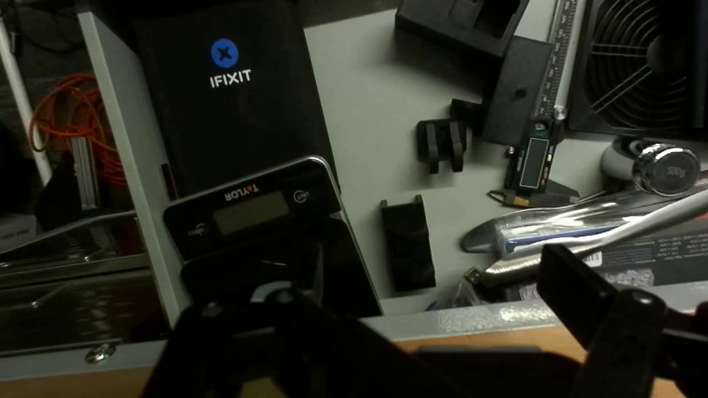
Compare the depth of the small black clip at x=441, y=141 and the hollow black block at x=464, y=25; which is closer to the camera?
Options: the hollow black block | the small black clip
the hollow black block
What's the depth to the kitchen scale at x=248, y=221?
Options: 9 inches | 14 inches
14 inches
Camera-to-fan at x=636, y=61 range?
Options: 7 inches | 12 inches
12 inches
In this image, which is closer: the long black block at x=408, y=246 or pixel x=35, y=306?
Options: the long black block at x=408, y=246 | pixel x=35, y=306
the long black block at x=408, y=246
In this picture, how far from the camera is the IFIXIT case at x=232, y=110?
Options: 26 inches | 52 inches | 106 inches | 13 inches
13 inches
Distance of pixel x=118, y=75 from the lens?
Options: 13 inches | 7 inches | 4 inches | 2 inches
13 inches
From this vantage point, how far off is pixel x=16, y=110?
Options: 29 inches | 47 inches | 17 inches
47 inches
